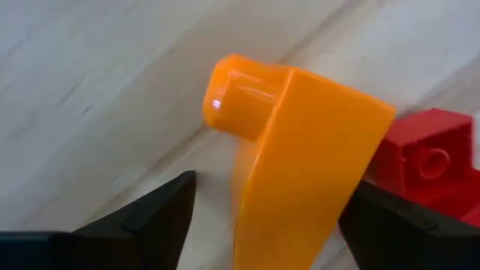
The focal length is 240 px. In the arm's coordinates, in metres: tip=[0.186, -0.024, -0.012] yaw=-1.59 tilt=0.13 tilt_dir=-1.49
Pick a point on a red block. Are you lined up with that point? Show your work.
Red block: pixel (427, 162)
Going straight down, the gripper lands at: (264, 179)
Offset right in the picture ~ 0.063 m
Offset up in the picture ~ 0.012 m
Picture right, in the arm's axes = (cos(yaw), sin(yaw)) = (cos(-1.59), sin(-1.59)) = (-0.019, -1.000)
Picture up, in the arm's axes = (-sin(yaw), cos(yaw)) = (1.000, -0.019)
Move = offset right * picture right + offset up * picture up = 0.063 * (-0.019, -1.000) + 0.012 * (1.000, -0.019) = (0.011, -0.063) m
Target = tip + move = (0.186, -0.024) + (0.011, -0.063) = (0.197, -0.087) m
Distance to move = sqrt(0.011**2 + (-0.063)**2) = 0.064 m
Lined up (within 0.02 m)? 0.064 >= 0.02, so no
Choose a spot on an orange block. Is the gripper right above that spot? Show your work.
Orange block: pixel (301, 150)
Going straight down, the gripper lands at: (264, 179)
Offset right in the picture ~ 0.003 m
Offset up in the picture ~ 0.026 m
Picture right, in the arm's axes = (cos(yaw), sin(yaw)) = (cos(-1.59), sin(-1.59)) = (-0.019, -1.000)
Picture up, in the arm's axes = (-sin(yaw), cos(yaw)) = (1.000, -0.019)
Move = offset right * picture right + offset up * picture up = 0.003 * (-0.019, -1.000) + 0.026 * (1.000, -0.019) = (0.026, -0.003) m
Target = tip + move = (0.186, -0.024) + (0.026, -0.003) = (0.212, -0.027) m
Distance to move = sqrt(0.026**2 + (-0.003)**2) = 0.026 m
Lined up (within 0.02 m)? 0.026 >= 0.02, so no
